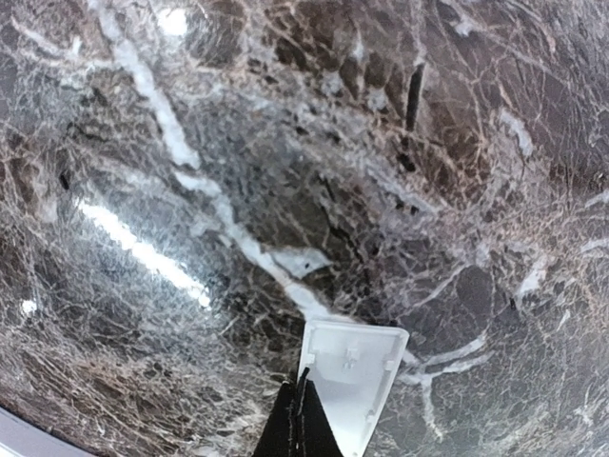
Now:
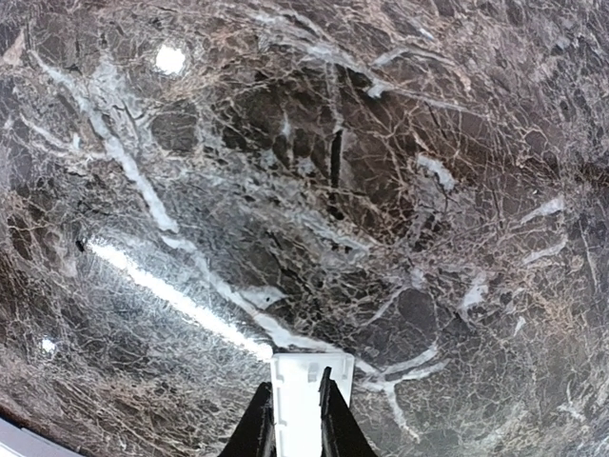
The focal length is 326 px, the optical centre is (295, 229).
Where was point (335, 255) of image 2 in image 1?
[398, 216]
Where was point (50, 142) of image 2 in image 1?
[43, 48]
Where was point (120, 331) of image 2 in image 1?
[106, 296]
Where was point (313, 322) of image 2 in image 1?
[358, 298]
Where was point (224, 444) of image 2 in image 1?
[223, 438]
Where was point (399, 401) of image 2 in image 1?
[433, 396]
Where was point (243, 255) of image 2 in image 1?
[282, 205]
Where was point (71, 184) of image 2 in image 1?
[63, 100]
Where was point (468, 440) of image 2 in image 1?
[488, 440]
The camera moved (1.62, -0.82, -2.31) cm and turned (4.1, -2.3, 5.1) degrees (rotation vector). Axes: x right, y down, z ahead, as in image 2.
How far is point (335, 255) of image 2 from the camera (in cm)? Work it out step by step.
In image 1: (398, 216)
Lens distortion: small
Without the rotation = (398, 216) rotated by (-4.1, 2.3, -5.1) degrees = (412, 229)
Shift in x = 412 − 335 = 77 px
Pixels from centre = 412 − 295 = 117 px
Depth = (focal length × move right − pixels from centre × move ahead) / shift = (326 × 1.62 − 117 × (-2.31)) / 77 = (528.12 − (-270.27)) / 77 = 798.39 / 77 = 10.4 cm
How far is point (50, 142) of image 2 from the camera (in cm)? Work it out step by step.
In image 1: (43, 48)
Lens distortion: too large to triangulate
Depth ≈ 9.2 cm
